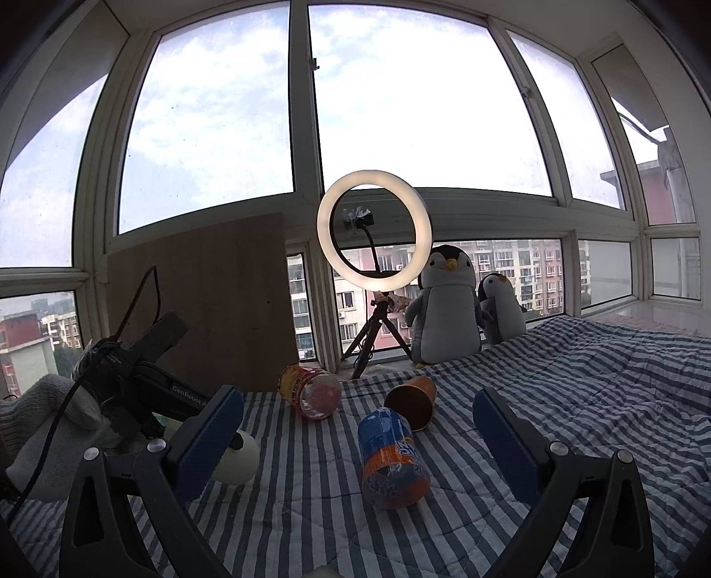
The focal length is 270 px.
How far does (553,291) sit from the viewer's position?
0.81 metres

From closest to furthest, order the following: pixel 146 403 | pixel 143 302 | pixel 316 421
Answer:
pixel 146 403
pixel 316 421
pixel 143 302

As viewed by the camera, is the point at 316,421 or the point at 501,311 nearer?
the point at 316,421

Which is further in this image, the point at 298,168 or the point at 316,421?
the point at 298,168

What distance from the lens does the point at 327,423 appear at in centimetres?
40.9

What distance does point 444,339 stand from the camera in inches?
24.17

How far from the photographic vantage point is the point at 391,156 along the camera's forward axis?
2.182ft

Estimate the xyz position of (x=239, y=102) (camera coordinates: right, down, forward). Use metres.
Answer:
(-0.343, -0.601, 0.576)

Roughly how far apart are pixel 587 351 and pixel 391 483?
49.5cm

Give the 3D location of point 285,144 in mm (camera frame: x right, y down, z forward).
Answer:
(-188, -434, 617)

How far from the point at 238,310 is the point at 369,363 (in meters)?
0.35

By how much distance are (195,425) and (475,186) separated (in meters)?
0.86

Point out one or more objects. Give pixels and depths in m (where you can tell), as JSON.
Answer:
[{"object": "wooden board", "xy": [209, 303], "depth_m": 0.559}, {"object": "ring light", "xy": [374, 229]}]

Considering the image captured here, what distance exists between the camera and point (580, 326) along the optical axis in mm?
522

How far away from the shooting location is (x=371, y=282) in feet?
1.87

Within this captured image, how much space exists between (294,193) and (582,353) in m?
0.75

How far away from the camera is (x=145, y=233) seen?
0.57 metres

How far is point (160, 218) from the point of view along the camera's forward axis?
0.59 m
